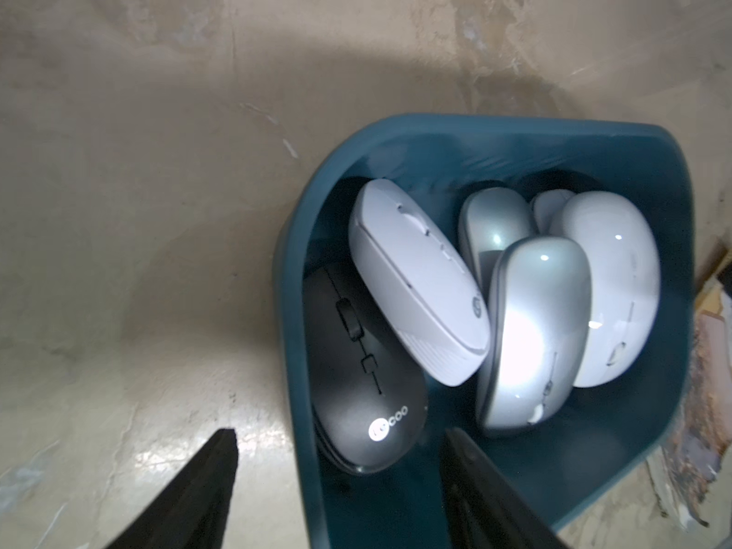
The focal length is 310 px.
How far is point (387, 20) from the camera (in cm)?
15.7
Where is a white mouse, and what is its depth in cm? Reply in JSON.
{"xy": [600, 220], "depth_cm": 15.6}
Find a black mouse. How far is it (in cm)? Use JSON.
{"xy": [367, 377], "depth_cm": 11.9}
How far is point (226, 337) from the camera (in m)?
0.13
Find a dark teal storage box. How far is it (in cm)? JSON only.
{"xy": [446, 156], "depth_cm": 12.4}
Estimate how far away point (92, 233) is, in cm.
11.3
